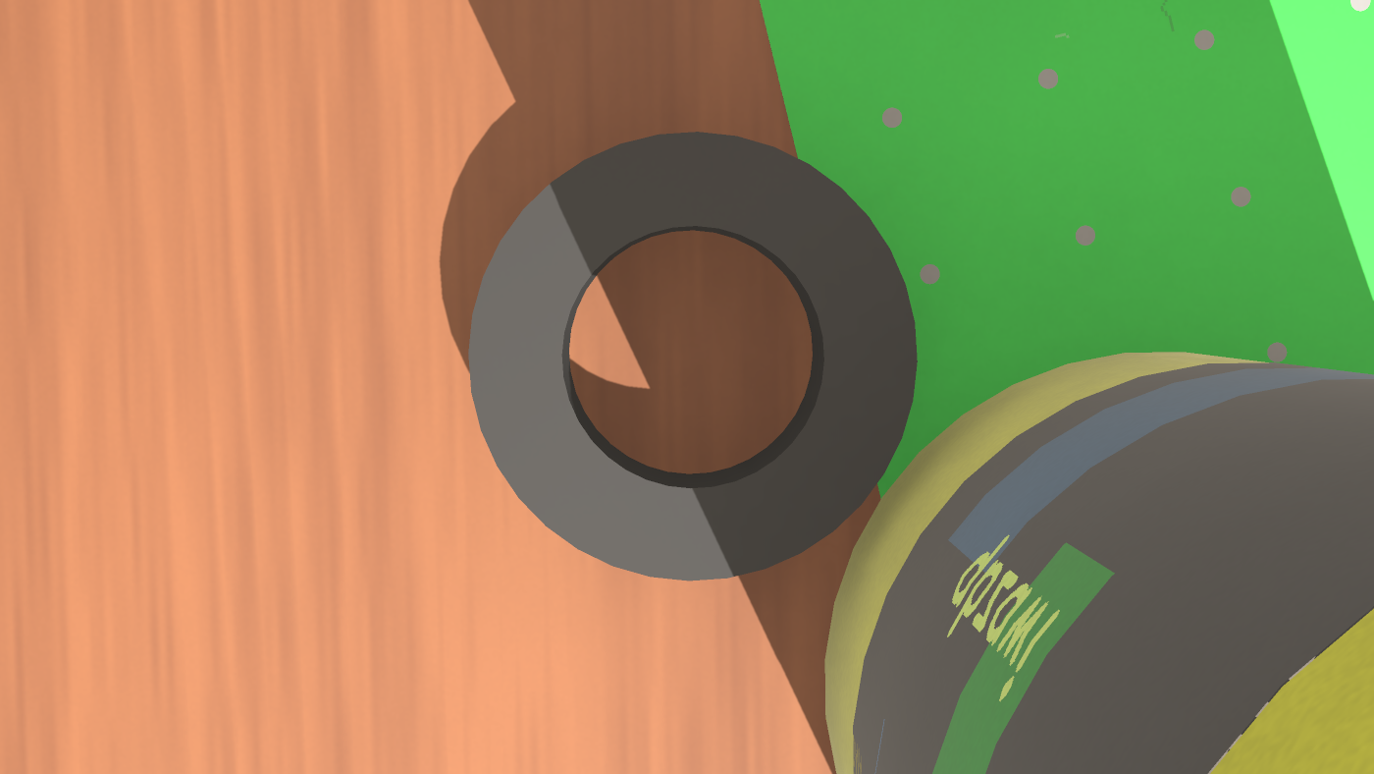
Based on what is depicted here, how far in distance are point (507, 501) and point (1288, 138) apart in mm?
113

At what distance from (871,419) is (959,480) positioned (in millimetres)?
20

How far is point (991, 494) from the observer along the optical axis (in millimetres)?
207

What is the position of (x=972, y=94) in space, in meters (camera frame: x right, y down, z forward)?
(0.037, -0.038, 0.262)

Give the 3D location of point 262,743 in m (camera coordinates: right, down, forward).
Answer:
(-0.056, 0.047, 0.266)

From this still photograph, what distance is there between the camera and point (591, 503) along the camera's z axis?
0.245m

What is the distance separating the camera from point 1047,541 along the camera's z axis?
6.86 inches

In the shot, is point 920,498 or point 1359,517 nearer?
point 1359,517

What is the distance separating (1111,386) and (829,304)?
3.7 cm

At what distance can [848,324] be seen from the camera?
9.62 inches

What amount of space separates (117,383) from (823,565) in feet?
0.315

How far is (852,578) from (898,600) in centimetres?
4.0

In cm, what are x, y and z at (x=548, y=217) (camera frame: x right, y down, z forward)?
(-1.7, -2.1, 24.3)

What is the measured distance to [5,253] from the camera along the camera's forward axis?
26.2 cm

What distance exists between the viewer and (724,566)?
0.246 m

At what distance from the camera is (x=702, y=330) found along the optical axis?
0.865ft

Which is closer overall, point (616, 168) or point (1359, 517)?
point (1359, 517)

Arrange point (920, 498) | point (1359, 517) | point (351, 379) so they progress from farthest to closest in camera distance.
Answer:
point (351, 379) → point (920, 498) → point (1359, 517)

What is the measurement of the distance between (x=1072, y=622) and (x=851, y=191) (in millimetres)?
120

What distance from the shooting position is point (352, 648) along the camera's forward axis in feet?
0.870

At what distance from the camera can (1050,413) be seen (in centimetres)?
22.7

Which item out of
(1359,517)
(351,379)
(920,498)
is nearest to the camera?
(1359,517)

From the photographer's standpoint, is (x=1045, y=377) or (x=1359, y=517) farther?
(x=1045, y=377)
